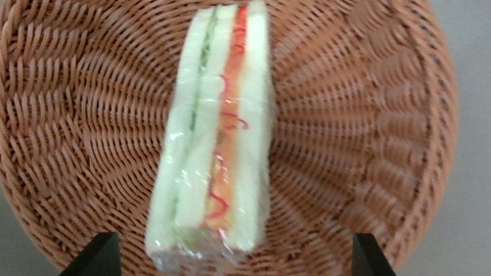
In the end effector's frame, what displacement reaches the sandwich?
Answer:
left by 1.5cm, up by 3.4cm, forward by 3.9cm
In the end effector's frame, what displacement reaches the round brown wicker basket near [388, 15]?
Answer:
right by 8.2cm, up by 9.6cm, forward by 8.3cm
